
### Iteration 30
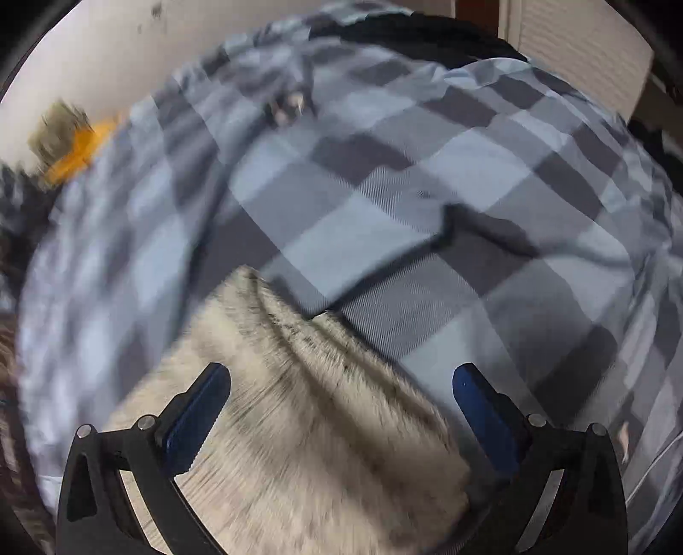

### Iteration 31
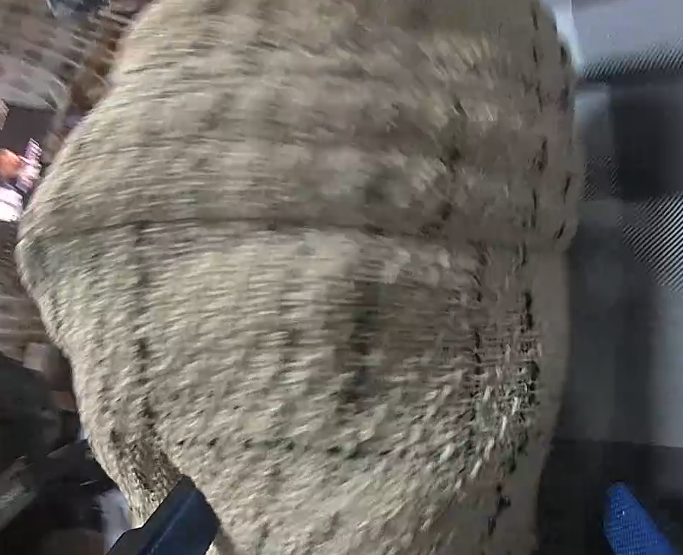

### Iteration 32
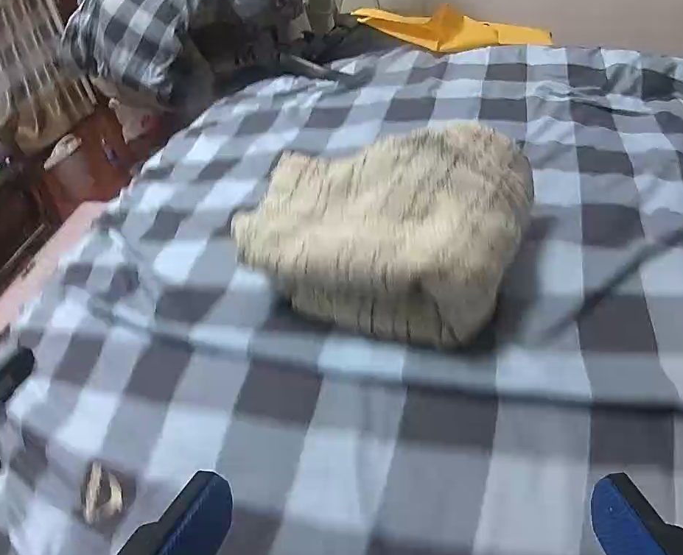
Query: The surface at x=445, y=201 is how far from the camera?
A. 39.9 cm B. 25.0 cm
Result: A
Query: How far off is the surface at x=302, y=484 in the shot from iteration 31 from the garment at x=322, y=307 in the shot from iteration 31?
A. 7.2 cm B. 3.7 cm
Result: B
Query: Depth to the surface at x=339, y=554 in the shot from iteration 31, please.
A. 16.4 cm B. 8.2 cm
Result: B
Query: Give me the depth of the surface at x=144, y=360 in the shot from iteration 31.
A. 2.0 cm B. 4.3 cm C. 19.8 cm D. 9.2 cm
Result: D
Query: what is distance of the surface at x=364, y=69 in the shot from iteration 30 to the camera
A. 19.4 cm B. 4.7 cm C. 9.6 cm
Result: A
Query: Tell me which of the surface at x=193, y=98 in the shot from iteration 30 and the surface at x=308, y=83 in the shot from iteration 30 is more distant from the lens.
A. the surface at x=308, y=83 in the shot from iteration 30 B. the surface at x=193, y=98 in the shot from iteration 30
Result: B
